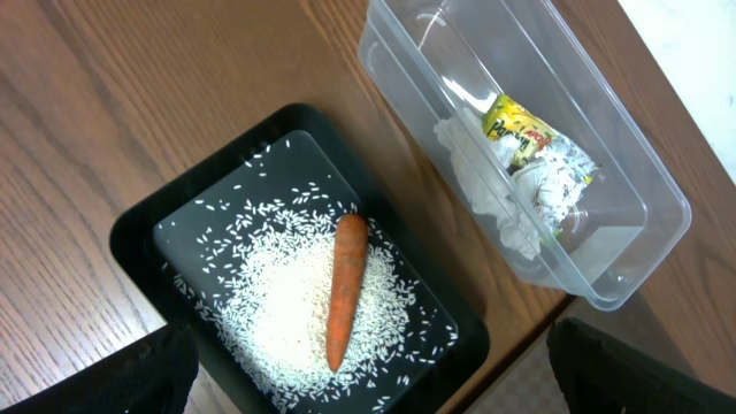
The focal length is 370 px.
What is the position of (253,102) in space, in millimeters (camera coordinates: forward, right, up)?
(332, -104, 94)

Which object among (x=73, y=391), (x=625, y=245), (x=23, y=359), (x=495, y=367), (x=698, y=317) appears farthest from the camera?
(x=698, y=317)

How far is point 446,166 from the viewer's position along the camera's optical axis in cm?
34.7

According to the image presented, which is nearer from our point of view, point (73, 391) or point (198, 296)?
point (73, 391)

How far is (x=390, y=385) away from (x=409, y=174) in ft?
0.637

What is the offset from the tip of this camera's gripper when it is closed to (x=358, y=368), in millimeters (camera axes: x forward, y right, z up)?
(230, -10, -106)

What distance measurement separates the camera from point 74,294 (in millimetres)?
284

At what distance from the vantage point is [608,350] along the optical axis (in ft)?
0.242

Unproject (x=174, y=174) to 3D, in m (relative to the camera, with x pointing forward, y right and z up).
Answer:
(0.309, -0.163, 0.028)

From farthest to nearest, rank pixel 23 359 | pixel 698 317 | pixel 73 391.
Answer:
1. pixel 698 317
2. pixel 23 359
3. pixel 73 391

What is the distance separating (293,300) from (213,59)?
0.223m

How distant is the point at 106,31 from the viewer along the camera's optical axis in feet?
1.015

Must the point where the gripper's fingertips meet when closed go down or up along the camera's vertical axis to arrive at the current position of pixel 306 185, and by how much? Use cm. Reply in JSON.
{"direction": "up", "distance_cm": 5.3}

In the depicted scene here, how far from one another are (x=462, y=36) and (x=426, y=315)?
0.927 ft

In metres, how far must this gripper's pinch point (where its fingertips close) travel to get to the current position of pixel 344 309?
0.220

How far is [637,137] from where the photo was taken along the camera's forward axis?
1.021 ft

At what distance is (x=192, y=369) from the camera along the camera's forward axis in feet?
0.314

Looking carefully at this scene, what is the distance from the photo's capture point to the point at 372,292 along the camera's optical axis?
1.097 ft

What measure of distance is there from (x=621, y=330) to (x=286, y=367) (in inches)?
13.90

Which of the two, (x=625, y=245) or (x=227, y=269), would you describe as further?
(x=625, y=245)

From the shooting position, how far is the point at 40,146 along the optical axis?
0.289 meters

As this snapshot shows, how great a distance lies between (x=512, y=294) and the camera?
373mm

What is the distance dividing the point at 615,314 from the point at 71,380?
0.470 m

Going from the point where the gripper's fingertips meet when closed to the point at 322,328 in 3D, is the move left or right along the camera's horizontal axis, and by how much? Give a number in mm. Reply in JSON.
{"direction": "left", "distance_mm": 40}

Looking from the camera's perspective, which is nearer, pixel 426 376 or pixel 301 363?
pixel 301 363

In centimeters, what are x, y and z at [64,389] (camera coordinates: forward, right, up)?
(6.2, -5.1, -3.0)

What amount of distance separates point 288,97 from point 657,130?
1.429 ft
